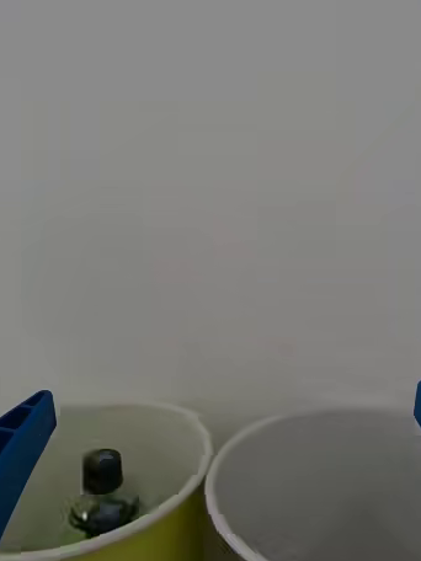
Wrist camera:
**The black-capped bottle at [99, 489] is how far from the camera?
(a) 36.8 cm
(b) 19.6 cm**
a

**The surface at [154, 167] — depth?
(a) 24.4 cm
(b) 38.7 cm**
b

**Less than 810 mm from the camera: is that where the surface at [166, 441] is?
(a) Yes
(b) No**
a

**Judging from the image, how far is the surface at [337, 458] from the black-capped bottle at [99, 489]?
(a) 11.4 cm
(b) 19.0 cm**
b

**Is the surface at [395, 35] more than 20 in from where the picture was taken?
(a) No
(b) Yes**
a

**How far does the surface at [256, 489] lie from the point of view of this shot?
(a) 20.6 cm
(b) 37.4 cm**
b

